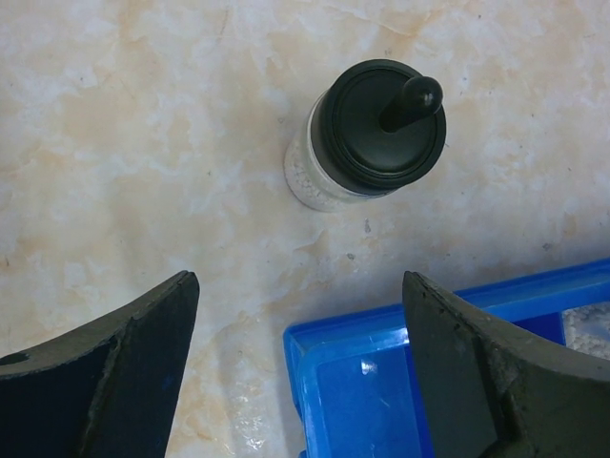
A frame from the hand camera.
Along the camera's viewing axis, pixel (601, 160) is 35.0 centimeters out.
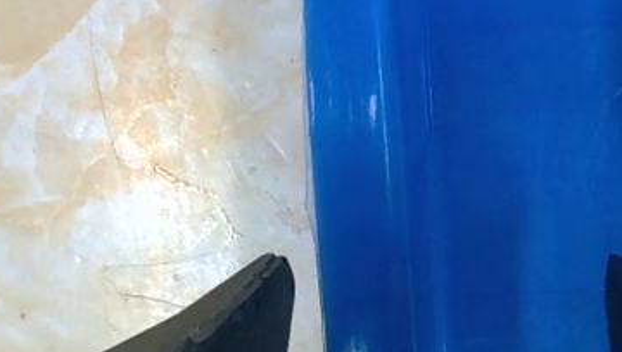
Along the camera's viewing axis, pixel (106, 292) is 21.3 centimeters out.
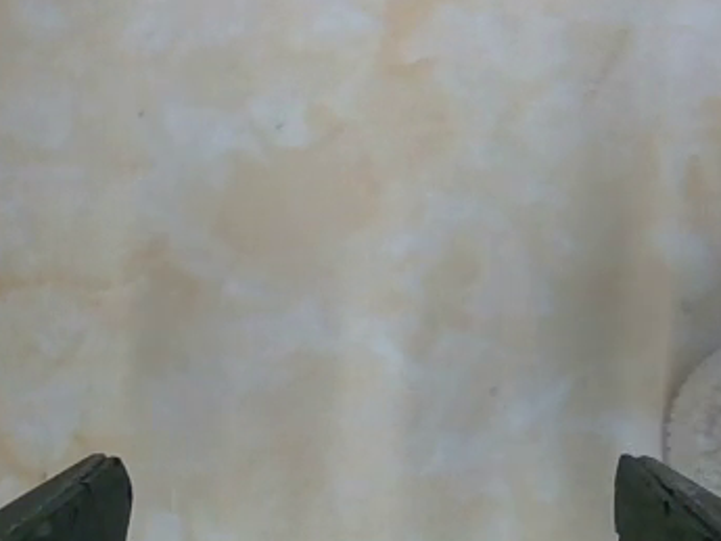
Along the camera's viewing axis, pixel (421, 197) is 27.9 centimeters out.
